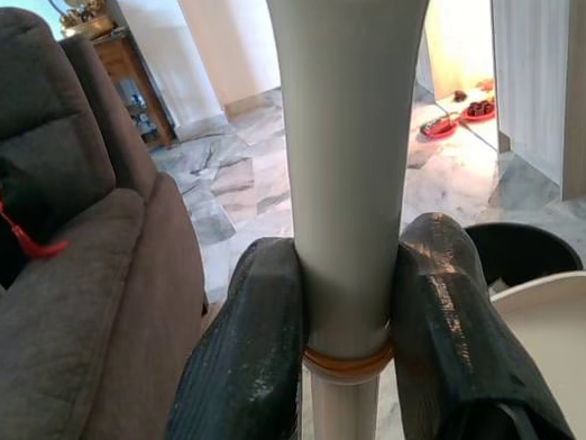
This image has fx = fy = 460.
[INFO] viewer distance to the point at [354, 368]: 9.8 cm
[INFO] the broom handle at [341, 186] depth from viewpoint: 7.6 cm
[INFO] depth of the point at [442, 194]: 156.5 cm
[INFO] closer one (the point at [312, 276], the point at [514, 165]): the point at [312, 276]
